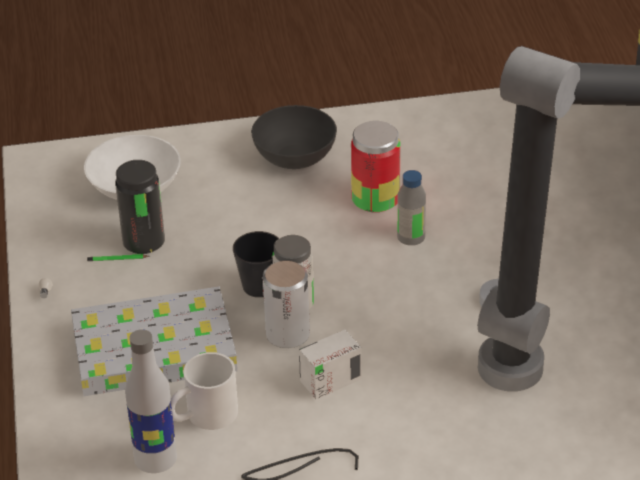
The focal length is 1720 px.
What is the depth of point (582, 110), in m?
3.004
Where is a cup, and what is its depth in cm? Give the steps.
Position in the image: (254, 259)
Endpoints: (244, 290), (258, 231)
Apparent size = sqrt((258 - 244)^2 + (290 - 231)^2) = 61 px
Physical size: about 9.4 cm
Depth = focal length * physical size / apparent size = 1720 * 9.4 / 61 = 265.0 cm
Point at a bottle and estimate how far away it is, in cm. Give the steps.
Position in the image: (411, 209)
Endpoints: (397, 208), (425, 208)
Apparent size = 425 - 397 = 28 px
Physical size: about 4.4 cm
Depth = focal length * physical size / apparent size = 1720 * 4.4 / 28 = 270.3 cm
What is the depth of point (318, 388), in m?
2.468
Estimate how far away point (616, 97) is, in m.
2.283
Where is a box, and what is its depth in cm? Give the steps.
Position in the image: (170, 327)
Endpoints: (77, 352), (229, 329)
Apparent size = sqrt((229 - 77)^2 + (352 - 329)^2) = 154 px
Physical size: about 22.4 cm
Depth = focal length * physical size / apparent size = 1720 * 22.4 / 154 = 250.2 cm
